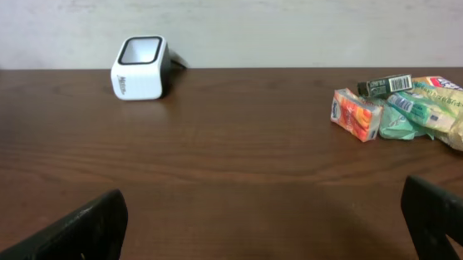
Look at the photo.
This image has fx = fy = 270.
**Question:** Would lifting the orange carton at (356, 114) straight up in the picture leave it on the right side of the image?
**Answer:** Yes.

**Question:** Could the gripper sweep through the whole right half of the photo and hit the green packet at (398, 128)?
**Answer:** Yes.

